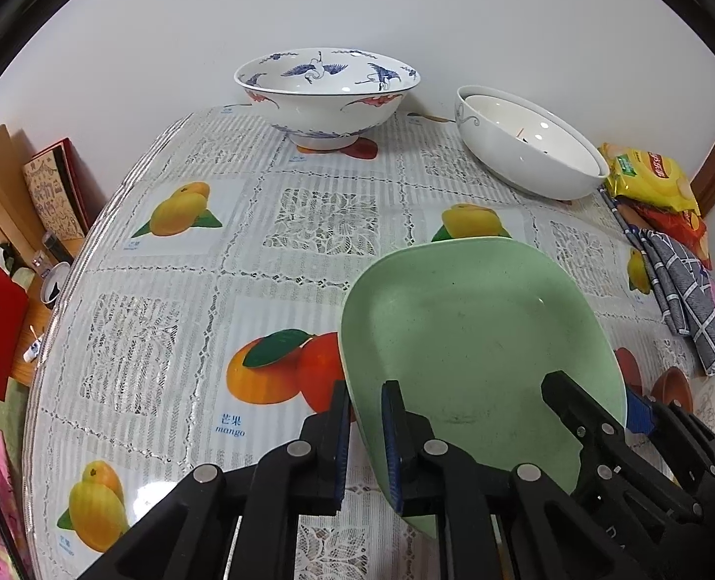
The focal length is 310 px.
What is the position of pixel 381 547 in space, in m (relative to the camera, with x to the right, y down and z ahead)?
(0.012, 0.130, 0.113)

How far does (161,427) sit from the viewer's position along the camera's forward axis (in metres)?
0.135

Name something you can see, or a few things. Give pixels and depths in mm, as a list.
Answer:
- light green plate (474, 345): 148 mm

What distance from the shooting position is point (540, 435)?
12.3 cm

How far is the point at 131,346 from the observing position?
0.157 m

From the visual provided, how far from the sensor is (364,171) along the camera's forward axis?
26.5cm

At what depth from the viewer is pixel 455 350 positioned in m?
0.145

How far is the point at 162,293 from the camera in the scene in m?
0.180

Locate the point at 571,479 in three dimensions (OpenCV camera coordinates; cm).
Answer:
(10.6, 9.1, 10.0)

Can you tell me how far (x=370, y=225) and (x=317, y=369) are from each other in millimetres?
116

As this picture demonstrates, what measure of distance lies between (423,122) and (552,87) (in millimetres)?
211

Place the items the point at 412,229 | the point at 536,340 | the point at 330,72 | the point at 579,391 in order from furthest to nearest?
1. the point at 330,72
2. the point at 412,229
3. the point at 536,340
4. the point at 579,391

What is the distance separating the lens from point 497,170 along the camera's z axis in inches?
10.46

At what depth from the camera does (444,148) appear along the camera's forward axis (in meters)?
0.315

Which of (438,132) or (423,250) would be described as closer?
(423,250)

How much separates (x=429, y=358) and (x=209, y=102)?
0.437 meters

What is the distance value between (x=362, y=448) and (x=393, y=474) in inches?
3.00

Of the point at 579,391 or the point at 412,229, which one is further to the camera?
the point at 412,229
